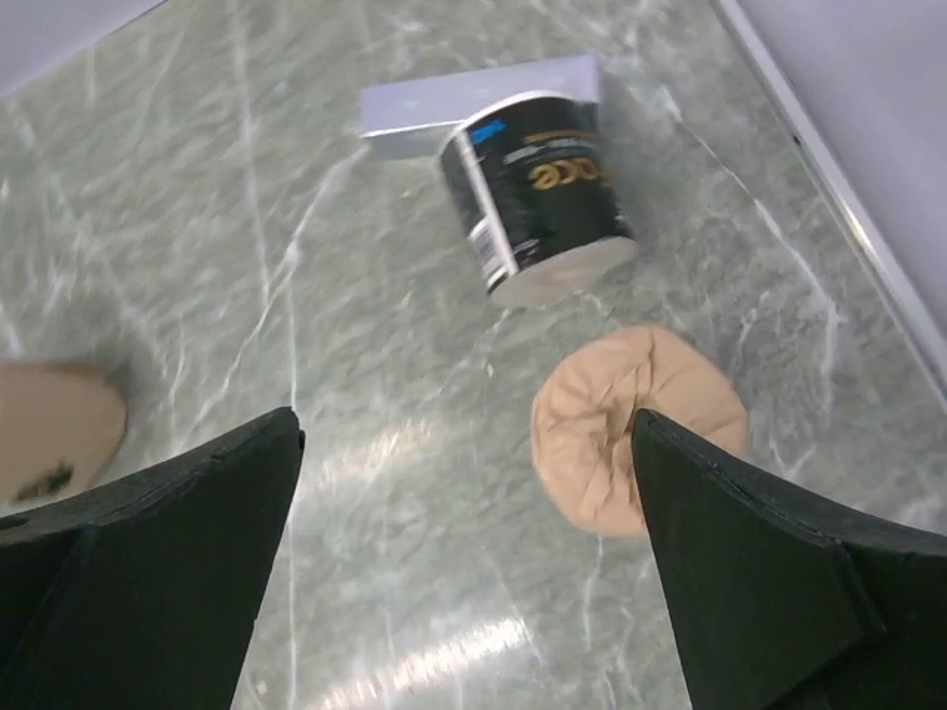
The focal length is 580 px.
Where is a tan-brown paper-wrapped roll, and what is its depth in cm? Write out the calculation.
Position in the image: (639, 369)
Edge pixels: (546, 486), (712, 364)
Span in pixels = √((712 - 546)² + (486 - 364)²) = 206 px
True span ≈ 10.4 cm
Distance = focal length · true span / span in pixels = 580 · 10.4 / 206 = 29.3 cm
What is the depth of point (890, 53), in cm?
35.0
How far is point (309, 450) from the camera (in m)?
0.442
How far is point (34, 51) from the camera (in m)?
0.516
